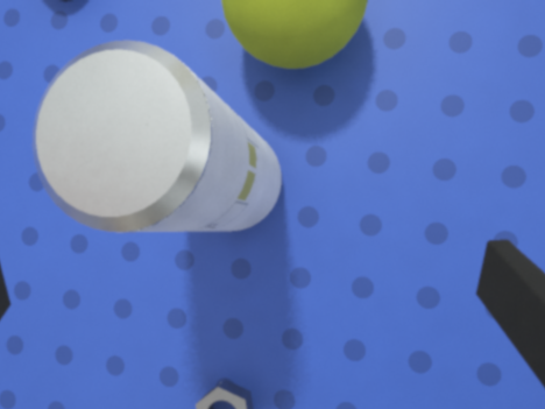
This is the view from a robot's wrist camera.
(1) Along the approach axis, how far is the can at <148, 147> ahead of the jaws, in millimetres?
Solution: 29 mm
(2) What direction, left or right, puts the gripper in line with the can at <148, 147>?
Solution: left
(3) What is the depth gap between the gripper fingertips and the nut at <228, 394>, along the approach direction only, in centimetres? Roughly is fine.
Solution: 9 cm
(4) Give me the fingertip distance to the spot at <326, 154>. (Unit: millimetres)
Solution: 152 mm
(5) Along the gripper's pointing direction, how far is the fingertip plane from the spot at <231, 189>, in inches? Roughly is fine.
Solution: 2 in
